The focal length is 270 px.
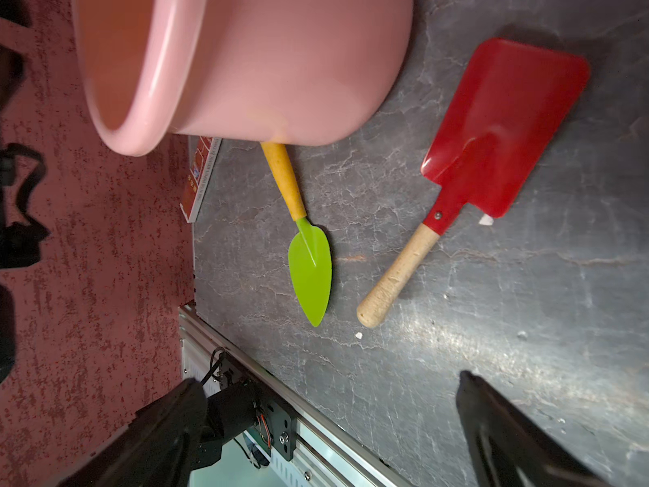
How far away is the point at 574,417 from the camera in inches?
6.74

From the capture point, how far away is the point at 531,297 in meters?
0.180

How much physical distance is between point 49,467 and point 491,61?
2.808ft

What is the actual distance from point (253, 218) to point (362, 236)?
190 mm

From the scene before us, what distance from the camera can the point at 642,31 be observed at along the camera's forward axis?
13.6 centimetres

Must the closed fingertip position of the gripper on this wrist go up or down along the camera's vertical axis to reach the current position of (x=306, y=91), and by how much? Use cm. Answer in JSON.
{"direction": "up", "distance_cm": 13.7}

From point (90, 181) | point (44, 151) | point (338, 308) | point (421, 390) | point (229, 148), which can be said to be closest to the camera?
point (421, 390)

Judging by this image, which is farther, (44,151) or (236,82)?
(44,151)

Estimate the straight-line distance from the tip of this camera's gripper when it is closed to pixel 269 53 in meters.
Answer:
0.144

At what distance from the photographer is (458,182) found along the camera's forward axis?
0.195m

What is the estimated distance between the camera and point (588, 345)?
163mm

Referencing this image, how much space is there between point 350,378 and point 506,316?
170 millimetres

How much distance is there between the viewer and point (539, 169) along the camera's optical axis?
17.0 cm

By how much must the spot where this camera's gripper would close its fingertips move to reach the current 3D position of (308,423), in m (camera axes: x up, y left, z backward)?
(-0.166, 0.022, -0.259)

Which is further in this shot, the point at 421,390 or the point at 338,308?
the point at 338,308

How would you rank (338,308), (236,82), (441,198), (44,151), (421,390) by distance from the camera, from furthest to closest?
(44,151) > (338,308) > (421,390) > (441,198) > (236,82)

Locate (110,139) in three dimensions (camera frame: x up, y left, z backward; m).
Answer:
(0.057, 0.125, -0.160)

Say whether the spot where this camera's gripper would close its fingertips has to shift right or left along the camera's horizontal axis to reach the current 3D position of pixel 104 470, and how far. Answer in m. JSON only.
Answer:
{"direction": "left", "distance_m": 0.049}

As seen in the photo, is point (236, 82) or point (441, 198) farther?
point (441, 198)

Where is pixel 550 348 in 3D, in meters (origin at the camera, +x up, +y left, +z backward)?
(-0.063, -0.146, -0.176)

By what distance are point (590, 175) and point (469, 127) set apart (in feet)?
0.242

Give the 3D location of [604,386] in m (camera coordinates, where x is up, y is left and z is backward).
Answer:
(-0.078, -0.165, -0.160)

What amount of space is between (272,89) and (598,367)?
243mm

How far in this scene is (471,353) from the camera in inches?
8.24

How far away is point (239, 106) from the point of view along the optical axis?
0.494 feet

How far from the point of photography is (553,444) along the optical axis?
0.067m

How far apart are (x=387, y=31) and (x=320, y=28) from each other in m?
0.060
